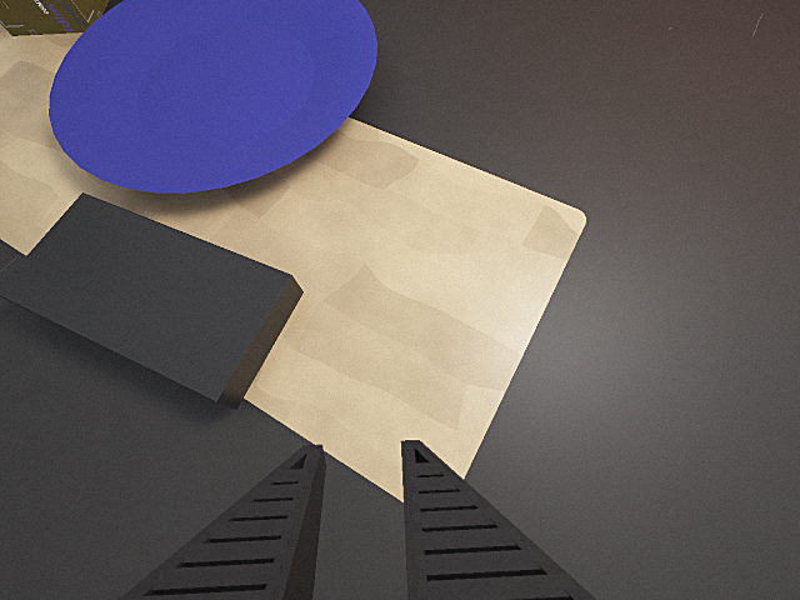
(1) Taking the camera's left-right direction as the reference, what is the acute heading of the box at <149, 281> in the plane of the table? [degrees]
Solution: 24
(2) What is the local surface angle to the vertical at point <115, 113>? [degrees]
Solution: 73
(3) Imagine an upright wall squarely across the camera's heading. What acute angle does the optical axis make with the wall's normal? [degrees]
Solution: 67
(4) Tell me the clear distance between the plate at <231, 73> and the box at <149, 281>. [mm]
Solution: 14
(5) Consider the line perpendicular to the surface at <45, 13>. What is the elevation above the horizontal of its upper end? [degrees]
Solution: 0
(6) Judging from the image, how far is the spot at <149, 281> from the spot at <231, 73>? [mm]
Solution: 213
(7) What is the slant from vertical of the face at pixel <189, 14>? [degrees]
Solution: 69
